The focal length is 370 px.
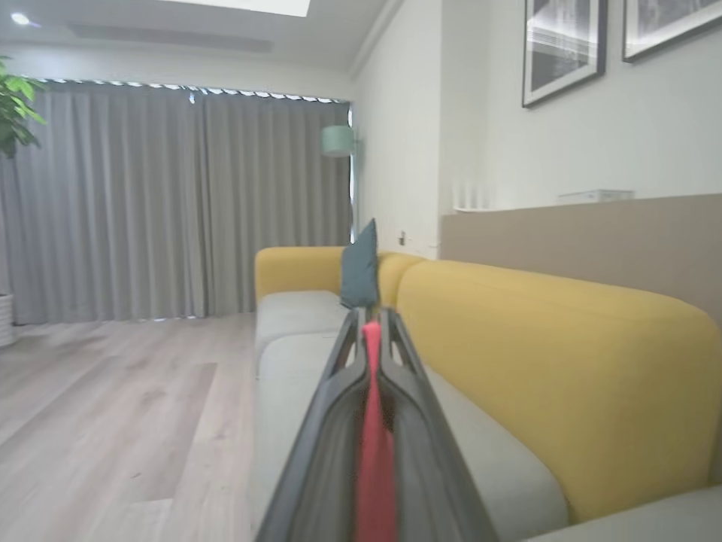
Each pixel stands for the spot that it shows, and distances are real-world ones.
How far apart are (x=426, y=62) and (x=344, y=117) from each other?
185.5 cm

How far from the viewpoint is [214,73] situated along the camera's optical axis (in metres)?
3.454

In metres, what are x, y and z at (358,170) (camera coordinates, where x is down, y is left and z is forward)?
(-0.958, 0.023, 3.564)

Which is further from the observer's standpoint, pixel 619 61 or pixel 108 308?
pixel 108 308

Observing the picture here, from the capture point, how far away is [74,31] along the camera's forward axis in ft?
9.803

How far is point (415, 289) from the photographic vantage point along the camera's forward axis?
1488 millimetres

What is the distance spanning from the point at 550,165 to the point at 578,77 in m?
0.336

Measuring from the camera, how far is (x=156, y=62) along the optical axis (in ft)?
10.929

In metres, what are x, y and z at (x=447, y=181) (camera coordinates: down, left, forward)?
(-0.473, -0.454, 1.947)

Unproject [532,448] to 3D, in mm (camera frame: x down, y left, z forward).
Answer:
(404, -390, 801)

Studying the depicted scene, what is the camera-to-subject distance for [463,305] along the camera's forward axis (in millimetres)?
1120

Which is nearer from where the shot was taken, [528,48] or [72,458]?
[72,458]

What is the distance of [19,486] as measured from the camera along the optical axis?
1119 millimetres

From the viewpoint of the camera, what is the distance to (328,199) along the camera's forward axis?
380.1cm

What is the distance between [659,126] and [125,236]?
380.6cm

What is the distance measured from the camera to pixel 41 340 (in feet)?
8.999

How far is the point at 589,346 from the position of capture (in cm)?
68.2

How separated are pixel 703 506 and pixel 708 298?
42.6cm

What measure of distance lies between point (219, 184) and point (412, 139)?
81.55 inches

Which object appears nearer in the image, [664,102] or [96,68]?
[664,102]

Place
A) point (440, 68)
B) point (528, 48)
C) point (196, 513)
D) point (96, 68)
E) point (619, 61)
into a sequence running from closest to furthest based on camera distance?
1. point (196, 513)
2. point (619, 61)
3. point (528, 48)
4. point (440, 68)
5. point (96, 68)

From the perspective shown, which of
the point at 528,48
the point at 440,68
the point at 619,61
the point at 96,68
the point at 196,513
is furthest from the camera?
the point at 96,68

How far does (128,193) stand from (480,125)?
3052 millimetres
